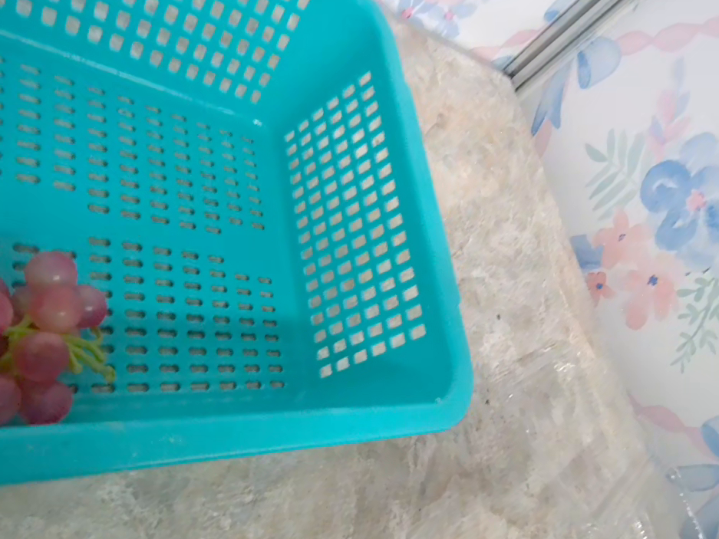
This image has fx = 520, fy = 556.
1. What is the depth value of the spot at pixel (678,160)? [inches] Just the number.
23.6
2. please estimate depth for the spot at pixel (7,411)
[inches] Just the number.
7.9
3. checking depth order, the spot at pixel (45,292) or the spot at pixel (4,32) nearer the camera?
spot at pixel (45,292)
